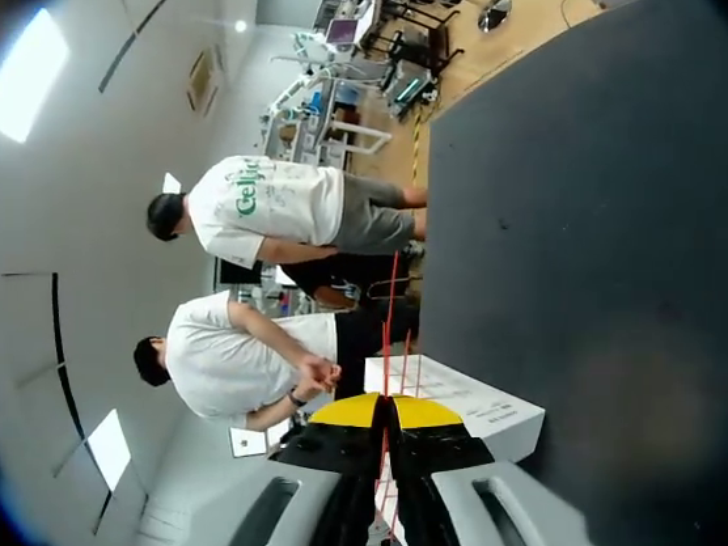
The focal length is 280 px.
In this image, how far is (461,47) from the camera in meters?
1.548

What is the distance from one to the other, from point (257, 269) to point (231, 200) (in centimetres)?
129.8

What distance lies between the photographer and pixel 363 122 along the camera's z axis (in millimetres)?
3772

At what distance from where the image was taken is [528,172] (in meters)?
0.281

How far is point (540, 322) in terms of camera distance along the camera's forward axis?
258mm

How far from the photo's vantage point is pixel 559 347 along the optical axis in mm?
229

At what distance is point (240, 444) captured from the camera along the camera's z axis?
204.7cm

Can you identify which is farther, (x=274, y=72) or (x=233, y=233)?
(x=274, y=72)

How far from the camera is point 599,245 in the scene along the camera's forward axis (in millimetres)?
193

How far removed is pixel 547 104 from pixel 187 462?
422.0 cm

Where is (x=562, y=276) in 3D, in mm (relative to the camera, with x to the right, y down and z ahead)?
(207, 4, 235)

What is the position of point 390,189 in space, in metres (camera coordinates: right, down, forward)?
(0.122, -0.395, 1.255)

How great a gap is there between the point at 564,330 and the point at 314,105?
334.4 cm

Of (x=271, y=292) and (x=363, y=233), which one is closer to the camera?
(x=363, y=233)

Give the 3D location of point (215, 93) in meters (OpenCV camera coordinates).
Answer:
(-2.399, -2.786, 3.191)

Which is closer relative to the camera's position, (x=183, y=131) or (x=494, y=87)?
(x=494, y=87)

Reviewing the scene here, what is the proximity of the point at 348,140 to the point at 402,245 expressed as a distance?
3.454 meters

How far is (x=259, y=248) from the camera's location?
0.929 metres

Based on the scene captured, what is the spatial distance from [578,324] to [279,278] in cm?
207.0

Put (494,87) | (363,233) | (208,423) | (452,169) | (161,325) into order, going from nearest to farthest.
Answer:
(494,87)
(452,169)
(363,233)
(161,325)
(208,423)

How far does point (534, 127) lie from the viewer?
0.867 ft

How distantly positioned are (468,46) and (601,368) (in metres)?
2.311

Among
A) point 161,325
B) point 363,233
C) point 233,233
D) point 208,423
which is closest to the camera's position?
point 233,233
